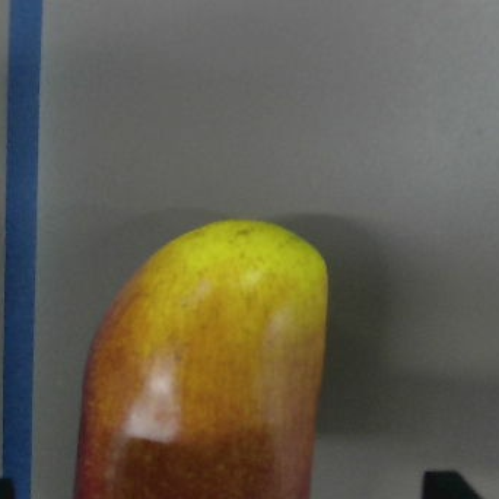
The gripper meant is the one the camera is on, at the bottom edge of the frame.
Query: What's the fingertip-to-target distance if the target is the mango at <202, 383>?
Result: Around 2.8 cm, I'd say.
